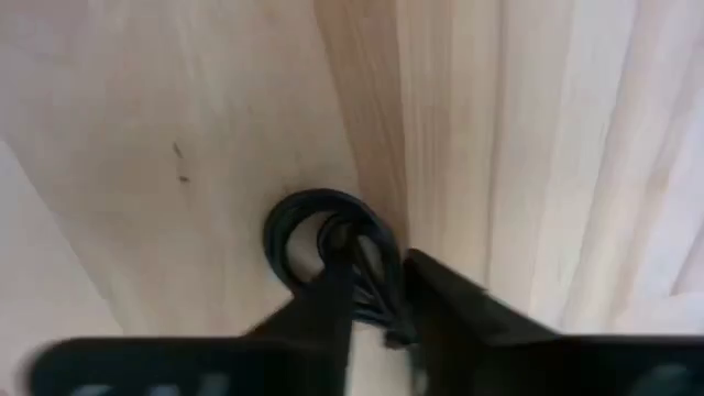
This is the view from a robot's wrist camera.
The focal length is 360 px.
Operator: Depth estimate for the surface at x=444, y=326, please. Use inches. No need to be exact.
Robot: 3in
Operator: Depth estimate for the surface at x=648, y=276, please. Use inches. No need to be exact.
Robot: 6in
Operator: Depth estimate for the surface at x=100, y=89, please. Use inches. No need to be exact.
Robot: 3in
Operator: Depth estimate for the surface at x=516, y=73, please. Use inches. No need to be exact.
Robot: 4in
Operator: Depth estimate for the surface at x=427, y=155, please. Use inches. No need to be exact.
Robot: 4in
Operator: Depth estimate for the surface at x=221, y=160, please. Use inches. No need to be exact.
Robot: 4in
